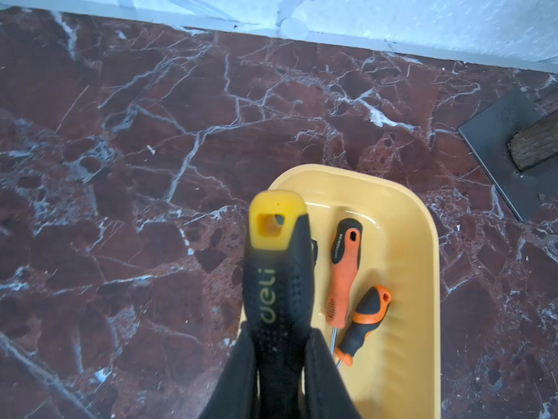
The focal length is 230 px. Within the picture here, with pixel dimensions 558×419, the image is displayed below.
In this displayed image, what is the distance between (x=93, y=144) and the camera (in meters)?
0.248

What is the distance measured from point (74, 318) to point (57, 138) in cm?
16.9

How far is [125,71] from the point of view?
0.269 meters

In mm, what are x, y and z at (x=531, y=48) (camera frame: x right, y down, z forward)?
(425, -254, 390)

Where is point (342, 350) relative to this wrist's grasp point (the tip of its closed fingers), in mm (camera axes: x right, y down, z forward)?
(61, 78, 133)

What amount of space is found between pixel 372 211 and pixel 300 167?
11.0 centimetres

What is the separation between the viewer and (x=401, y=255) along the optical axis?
24.7 cm

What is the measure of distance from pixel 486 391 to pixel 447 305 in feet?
0.299

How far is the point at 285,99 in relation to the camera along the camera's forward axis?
0.295 meters

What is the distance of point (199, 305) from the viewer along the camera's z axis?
0.232 m

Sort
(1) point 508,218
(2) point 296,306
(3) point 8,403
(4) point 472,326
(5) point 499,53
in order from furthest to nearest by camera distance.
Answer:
(5) point 499,53
(1) point 508,218
(4) point 472,326
(3) point 8,403
(2) point 296,306

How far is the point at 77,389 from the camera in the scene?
0.204m

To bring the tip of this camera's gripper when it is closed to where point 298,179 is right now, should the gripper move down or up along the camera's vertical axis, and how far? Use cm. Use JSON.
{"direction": "up", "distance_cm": 7.5}

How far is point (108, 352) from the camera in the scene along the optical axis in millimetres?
213

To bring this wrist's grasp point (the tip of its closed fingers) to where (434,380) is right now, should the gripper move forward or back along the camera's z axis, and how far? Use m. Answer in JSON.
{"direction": "forward", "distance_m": 0.091}

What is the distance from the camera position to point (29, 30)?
262mm

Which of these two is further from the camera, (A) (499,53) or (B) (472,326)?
(A) (499,53)

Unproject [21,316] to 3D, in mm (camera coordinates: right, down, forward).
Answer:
(-226, 88, 208)

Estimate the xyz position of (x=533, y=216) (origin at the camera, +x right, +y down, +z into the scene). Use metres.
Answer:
(0.348, 0.009, 0.318)

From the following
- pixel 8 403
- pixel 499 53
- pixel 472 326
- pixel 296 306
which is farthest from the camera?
pixel 499 53

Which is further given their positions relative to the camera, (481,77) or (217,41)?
(481,77)

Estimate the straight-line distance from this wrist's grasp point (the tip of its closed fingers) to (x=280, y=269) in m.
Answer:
0.043

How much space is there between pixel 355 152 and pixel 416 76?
0.516 ft

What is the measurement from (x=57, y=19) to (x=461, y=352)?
581mm

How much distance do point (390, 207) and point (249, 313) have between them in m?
0.212

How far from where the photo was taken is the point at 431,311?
0.656 ft
